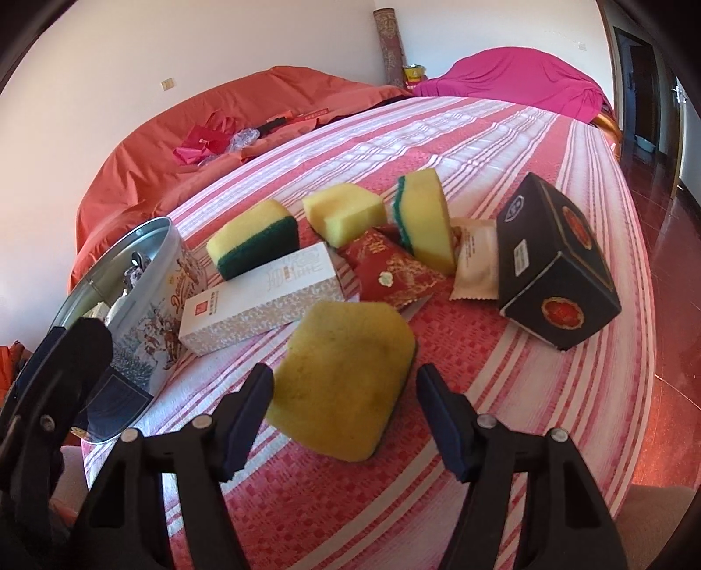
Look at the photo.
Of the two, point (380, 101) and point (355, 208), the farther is point (380, 101).
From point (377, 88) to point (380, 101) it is 218 millimeters.
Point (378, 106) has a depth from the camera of 1335 millimeters.
